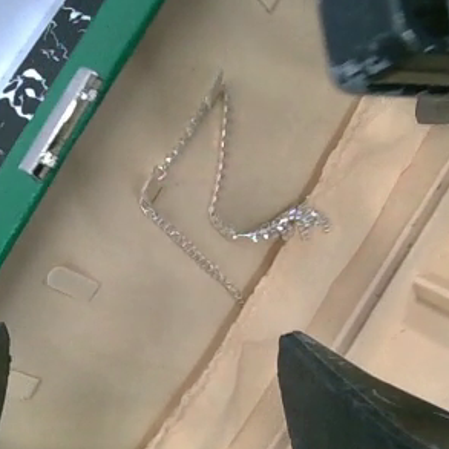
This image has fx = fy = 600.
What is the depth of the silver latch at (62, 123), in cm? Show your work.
Physical size ≈ 3.3 cm
Opposite edges: (31, 175), (94, 72)
Apparent size = √((94 − 31)² + (175 − 72)²) = 121 px
Depth = focal length × physical size / apparent size = 600 × 3.3 / 121 = 16.4 cm
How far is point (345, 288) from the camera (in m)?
0.276
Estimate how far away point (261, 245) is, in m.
0.255
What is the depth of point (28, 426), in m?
0.230
